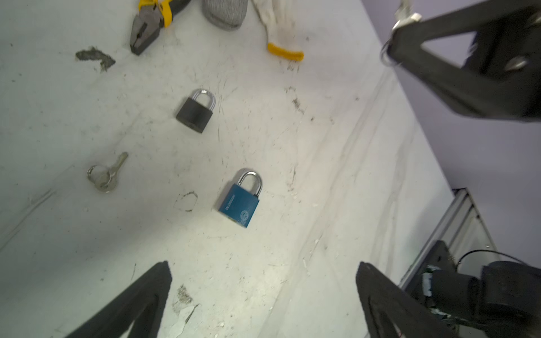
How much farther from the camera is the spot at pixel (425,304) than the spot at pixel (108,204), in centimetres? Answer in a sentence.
The camera's distance to the spot at pixel (425,304) is greater than its distance to the spot at pixel (108,204) by 14.9 centimetres.
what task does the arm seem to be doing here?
Probably picking up items from a tabletop
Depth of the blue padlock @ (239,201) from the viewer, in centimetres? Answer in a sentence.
In this image, the depth of the blue padlock @ (239,201) is roughly 21.7 centimetres.
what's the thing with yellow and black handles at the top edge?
It looks like a pair of pliers.
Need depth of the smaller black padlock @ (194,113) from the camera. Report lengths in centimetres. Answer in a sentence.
Looking through the camera, the smaller black padlock @ (194,113) is about 22.0 centimetres away.
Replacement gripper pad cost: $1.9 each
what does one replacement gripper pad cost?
One replacement gripper pad costs $1.9.
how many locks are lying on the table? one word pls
Two
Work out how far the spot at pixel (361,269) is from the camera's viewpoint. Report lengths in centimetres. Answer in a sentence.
The distance from the camera to the spot at pixel (361,269) is 9.7 centimetres.
